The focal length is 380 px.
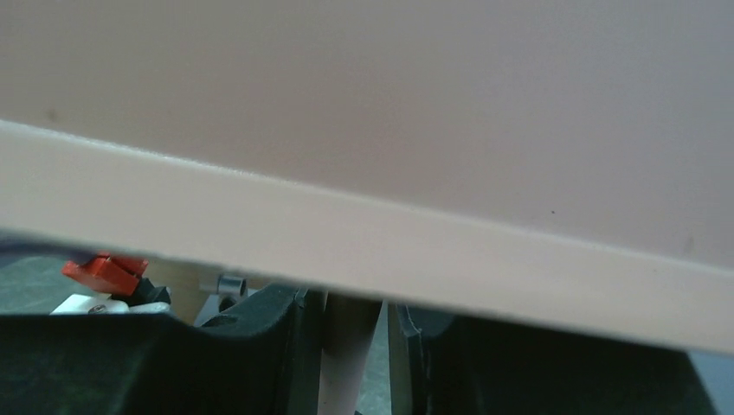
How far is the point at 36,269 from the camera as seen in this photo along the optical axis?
25.96 inches

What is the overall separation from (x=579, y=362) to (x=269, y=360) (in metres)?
0.039

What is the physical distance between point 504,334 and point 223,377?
3.2 cm

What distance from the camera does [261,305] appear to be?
3.32 inches

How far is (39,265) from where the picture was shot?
2.183 ft

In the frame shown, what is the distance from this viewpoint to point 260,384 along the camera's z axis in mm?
54

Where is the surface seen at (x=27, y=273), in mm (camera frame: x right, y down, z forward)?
(-605, 118, 649)

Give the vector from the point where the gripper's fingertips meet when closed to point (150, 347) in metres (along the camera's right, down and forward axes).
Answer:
(-0.013, -0.007, -0.118)

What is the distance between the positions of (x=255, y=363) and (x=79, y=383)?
21 millimetres

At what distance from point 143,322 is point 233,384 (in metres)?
0.018

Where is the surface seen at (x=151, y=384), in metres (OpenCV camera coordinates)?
(-0.018, 0.015, 0.030)

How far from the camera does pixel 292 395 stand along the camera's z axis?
66 millimetres

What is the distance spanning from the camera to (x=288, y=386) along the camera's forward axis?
6.4 centimetres

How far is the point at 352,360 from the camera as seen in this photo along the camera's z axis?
101 millimetres

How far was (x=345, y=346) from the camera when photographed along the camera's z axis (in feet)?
0.323

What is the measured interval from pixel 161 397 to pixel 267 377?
0.078ft

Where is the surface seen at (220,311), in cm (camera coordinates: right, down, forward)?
(-24.4, 16.8, 59.4)

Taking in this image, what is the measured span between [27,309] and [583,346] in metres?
0.807

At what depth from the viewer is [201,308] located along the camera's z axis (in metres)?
0.625

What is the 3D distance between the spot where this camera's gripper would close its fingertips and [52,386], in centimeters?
12.1
